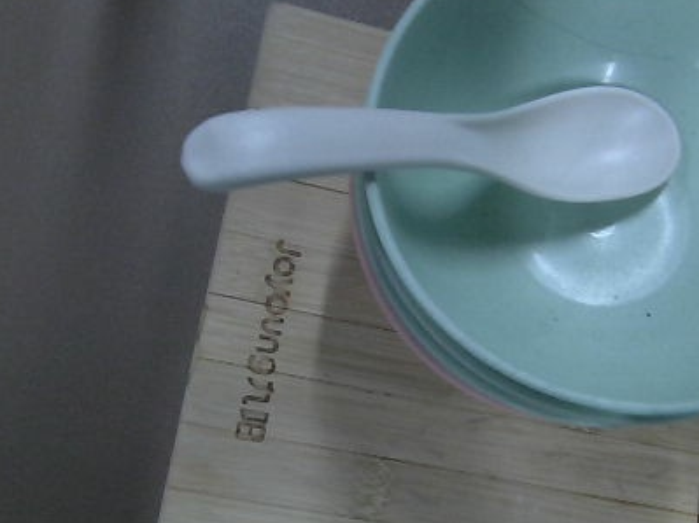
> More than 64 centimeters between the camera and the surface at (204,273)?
Nope
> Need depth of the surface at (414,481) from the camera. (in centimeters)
28.3 centimeters
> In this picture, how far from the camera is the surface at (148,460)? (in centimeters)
28.2 centimeters
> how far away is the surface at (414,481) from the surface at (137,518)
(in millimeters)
96 millimeters
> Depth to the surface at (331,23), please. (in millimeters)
303 millimeters
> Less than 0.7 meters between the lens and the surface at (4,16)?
Yep
